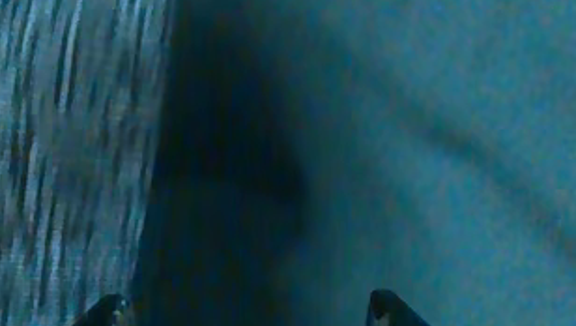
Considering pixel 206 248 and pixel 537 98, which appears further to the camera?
pixel 537 98

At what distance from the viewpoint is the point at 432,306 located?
152mm

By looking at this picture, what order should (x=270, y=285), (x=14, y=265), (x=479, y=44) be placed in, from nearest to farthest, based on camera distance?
(x=14, y=265)
(x=270, y=285)
(x=479, y=44)

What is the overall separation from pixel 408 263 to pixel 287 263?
1.21 inches

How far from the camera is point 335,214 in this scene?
5.67 inches

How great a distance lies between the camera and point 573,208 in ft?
0.547

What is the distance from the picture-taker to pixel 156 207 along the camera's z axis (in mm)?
131

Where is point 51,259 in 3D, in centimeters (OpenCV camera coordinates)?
(-4.8, 1.9, 12.1)

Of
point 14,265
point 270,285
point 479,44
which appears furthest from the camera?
point 479,44

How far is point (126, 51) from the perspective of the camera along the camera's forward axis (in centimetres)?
12.8

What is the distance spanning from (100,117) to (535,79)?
4.51 inches

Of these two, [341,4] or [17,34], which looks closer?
[17,34]

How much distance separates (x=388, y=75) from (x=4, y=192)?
0.300 ft

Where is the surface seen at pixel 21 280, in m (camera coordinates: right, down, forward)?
(-0.053, 0.023, 0.118)

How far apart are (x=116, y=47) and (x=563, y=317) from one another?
0.425ft

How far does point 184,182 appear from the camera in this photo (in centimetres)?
13.3

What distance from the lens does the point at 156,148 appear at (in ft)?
0.430

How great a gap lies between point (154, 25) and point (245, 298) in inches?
2.50

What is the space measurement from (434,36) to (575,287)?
74 millimetres

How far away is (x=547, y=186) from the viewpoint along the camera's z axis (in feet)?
0.540

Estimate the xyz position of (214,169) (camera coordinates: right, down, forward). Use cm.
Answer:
(-1.7, 0.1, 13.6)

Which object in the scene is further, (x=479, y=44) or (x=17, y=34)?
(x=479, y=44)

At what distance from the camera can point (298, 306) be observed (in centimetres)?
13.9
